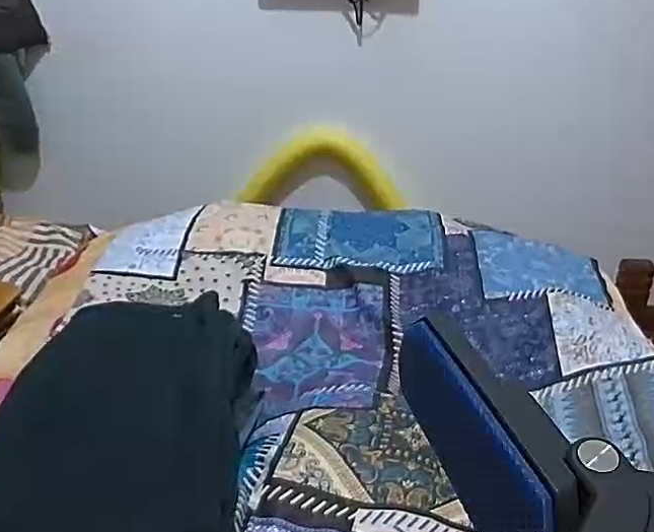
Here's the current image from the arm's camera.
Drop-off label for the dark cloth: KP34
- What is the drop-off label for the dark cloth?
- The drop-off label for the dark cloth is KP34.
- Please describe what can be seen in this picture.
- A gripper with a blue-lined jaw reaches over a bed covered in a patchwork spread, with a dark folded cloth on the left and a curved yellow object against a pale wall behind.
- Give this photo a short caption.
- Dark cloth on a patchwork bedspread
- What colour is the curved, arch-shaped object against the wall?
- Bright yellow
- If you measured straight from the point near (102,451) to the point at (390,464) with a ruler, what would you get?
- 24.9 cm
